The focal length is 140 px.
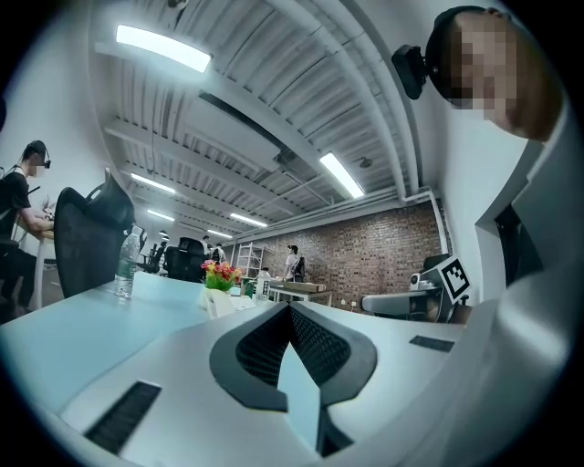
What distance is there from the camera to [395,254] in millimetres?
2579

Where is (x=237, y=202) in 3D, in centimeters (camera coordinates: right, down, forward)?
(-178.4, -100.6, 432.9)

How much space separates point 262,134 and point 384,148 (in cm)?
169.5

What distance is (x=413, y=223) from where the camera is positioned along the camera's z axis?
244.0 centimetres

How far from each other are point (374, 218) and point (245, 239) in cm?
461.3

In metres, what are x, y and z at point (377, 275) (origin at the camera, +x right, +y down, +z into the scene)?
(1.913, 0.956, 2.715)

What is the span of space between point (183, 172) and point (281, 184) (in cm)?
254.6

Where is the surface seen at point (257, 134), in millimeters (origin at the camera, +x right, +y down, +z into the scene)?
(-475, -1391, 1664)

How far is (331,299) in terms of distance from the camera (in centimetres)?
324.4

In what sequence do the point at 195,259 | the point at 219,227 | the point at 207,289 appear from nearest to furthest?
1. the point at 207,289
2. the point at 195,259
3. the point at 219,227

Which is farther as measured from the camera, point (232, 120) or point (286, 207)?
point (286, 207)

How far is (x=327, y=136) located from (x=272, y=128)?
2.934ft

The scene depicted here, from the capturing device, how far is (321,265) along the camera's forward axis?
373.5cm

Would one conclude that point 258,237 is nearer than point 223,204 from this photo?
No

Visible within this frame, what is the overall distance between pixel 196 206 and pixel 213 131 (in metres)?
3.698

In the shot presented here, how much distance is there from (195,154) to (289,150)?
1.907 m

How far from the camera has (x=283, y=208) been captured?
12.752 feet

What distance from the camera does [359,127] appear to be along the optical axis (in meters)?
1.631

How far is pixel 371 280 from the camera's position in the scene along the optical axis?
276.7cm

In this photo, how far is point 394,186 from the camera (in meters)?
2.334

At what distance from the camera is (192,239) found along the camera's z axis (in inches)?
49.76

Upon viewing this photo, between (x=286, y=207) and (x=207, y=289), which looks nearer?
(x=207, y=289)

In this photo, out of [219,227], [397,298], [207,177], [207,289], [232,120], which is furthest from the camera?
[219,227]
